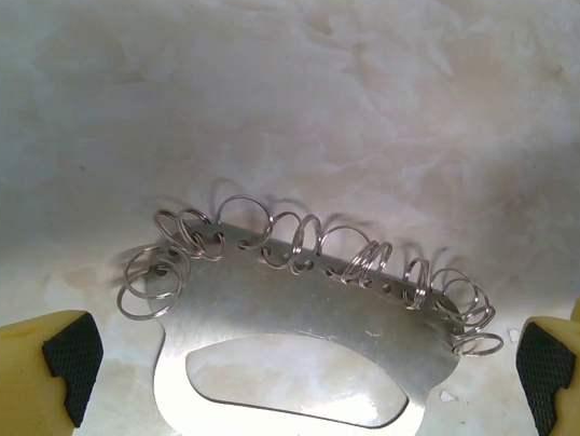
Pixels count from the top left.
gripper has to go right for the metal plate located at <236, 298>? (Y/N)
N
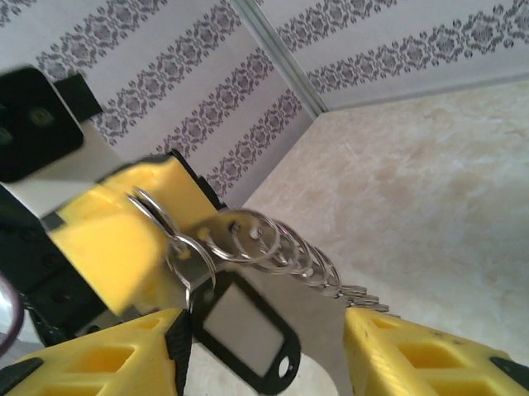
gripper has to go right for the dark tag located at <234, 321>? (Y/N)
N
